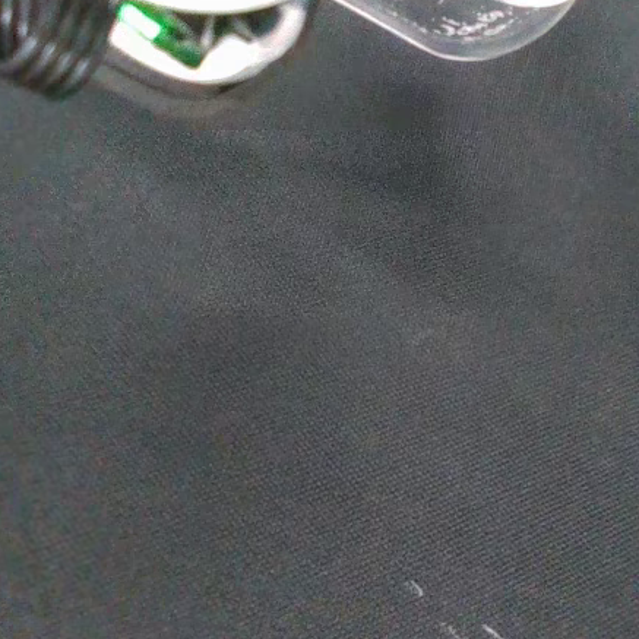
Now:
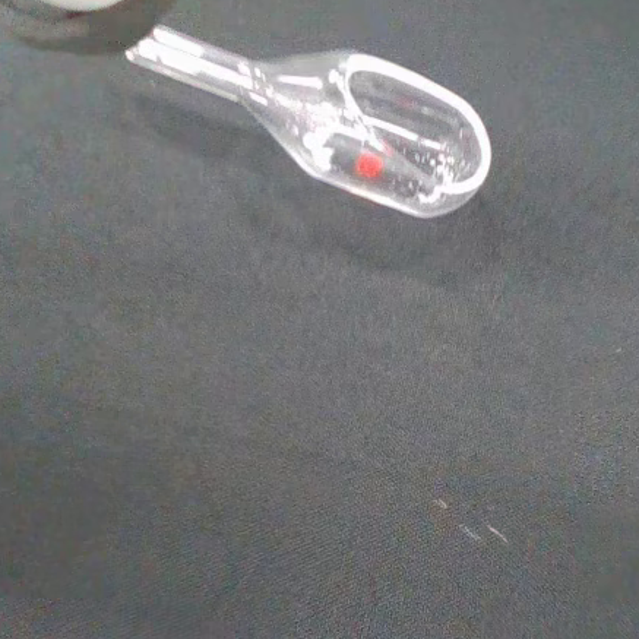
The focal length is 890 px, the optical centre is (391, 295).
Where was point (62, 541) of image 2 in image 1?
out of view
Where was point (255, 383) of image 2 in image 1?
[126, 383]
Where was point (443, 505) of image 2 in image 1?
[409, 585]
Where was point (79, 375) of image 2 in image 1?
out of view
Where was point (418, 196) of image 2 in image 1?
moved
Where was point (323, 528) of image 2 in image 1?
[222, 626]
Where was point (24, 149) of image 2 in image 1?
out of view
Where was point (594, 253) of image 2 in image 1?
out of view
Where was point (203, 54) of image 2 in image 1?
out of view
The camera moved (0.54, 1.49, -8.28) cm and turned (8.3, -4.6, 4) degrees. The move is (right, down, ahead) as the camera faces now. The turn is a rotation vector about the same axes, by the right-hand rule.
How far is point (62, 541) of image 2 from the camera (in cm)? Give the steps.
Same point in image 1: out of view, so can't triangulate
Estimated depth ≈ 20.0 cm
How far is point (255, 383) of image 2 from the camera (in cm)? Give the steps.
Same point in image 1: (126, 383)
Lens distortion: small
Without the rotation = (126, 383) rotated by (-8.3, 4.6, -4) degrees = (208, 529)
Shift in y = 529 - 383 = 146 px
Pixels from centre = 529 - 295 = 234 px
Depth = (focal length × move down - pixels from centre × move ahead) / shift = (890 × 1.49 - 234 × (-8.28)) / 146 = (1326.1 - (-1937.52)) / 146 = 3263.62 / 146 = 22.4 cm
